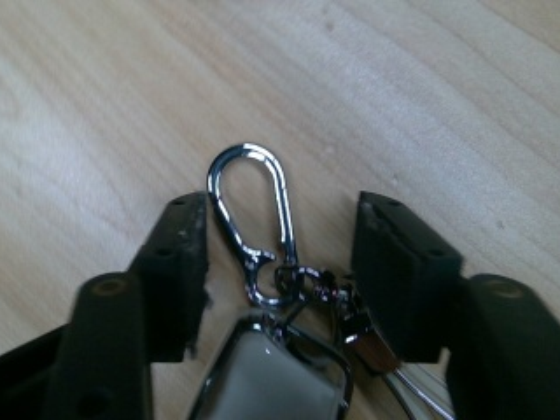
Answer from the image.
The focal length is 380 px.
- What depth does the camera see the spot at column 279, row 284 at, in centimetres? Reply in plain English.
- The spot at column 279, row 284 appears at a camera distance of 11.0 cm.
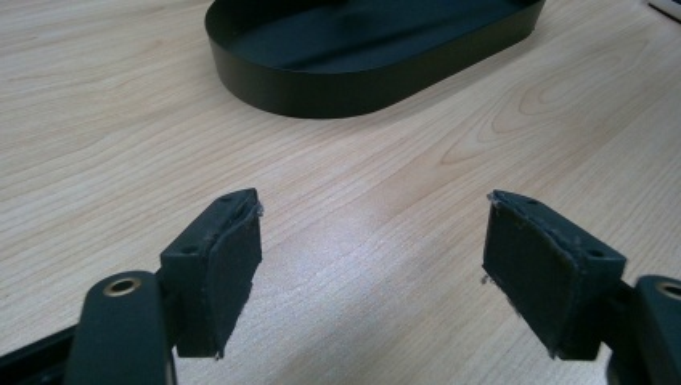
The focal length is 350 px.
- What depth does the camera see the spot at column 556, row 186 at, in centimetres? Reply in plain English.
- The spot at column 556, row 186 appears at a camera distance of 17.7 cm.
